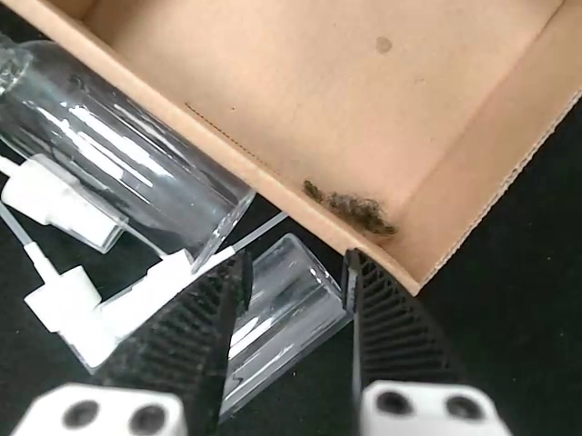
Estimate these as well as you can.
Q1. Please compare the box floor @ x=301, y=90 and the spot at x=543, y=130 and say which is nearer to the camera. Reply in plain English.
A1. The spot at x=543, y=130 is closest.

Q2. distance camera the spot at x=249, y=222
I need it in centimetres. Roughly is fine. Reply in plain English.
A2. About 18 cm from the camera.

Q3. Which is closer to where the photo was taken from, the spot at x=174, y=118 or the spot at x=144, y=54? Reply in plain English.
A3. The spot at x=174, y=118 sits closer.

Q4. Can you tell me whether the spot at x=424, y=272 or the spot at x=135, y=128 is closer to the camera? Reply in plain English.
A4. The spot at x=424, y=272 is closest.

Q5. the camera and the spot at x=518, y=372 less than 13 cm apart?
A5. No.

